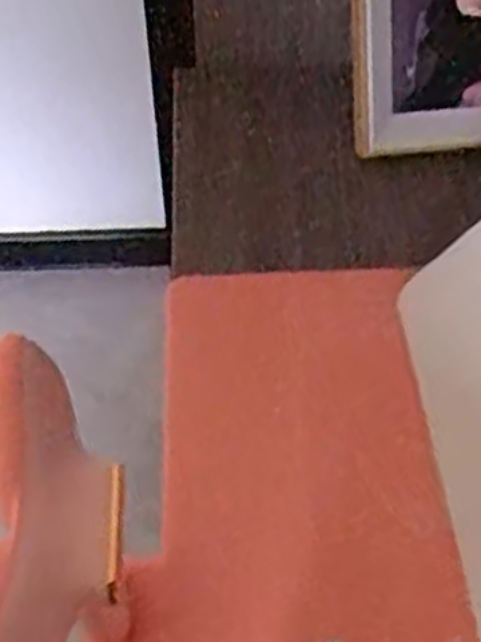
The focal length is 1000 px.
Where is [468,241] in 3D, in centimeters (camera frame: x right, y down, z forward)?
(14.4, -5.0, 62.7)

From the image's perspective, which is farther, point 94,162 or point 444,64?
point 94,162

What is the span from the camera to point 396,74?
2.456 feet

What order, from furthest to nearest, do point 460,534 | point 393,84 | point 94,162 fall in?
1. point 94,162
2. point 393,84
3. point 460,534

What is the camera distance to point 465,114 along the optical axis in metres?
0.738

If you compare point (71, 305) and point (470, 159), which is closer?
point (470, 159)

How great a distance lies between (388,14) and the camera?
73.9cm

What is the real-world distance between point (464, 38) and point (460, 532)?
393 mm

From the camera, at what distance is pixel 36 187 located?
5.084 feet

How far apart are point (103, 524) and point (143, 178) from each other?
3.785 feet

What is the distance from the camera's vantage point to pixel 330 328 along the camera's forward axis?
660mm

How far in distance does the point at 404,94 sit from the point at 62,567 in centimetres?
47.2

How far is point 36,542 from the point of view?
430 mm

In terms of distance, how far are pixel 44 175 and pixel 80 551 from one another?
1.162 metres

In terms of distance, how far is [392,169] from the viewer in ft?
2.449

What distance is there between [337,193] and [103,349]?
31.75 inches

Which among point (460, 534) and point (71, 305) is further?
point (71, 305)

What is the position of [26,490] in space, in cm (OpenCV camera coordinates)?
(-9.3, 7.4, 44.1)

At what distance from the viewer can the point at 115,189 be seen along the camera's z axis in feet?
5.120

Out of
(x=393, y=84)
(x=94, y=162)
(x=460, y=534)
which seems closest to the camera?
(x=460, y=534)

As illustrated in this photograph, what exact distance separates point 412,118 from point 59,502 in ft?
1.400

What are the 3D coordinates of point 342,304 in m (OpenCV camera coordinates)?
(0.069, -0.011, 0.666)

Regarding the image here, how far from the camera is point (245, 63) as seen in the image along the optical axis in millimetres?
771
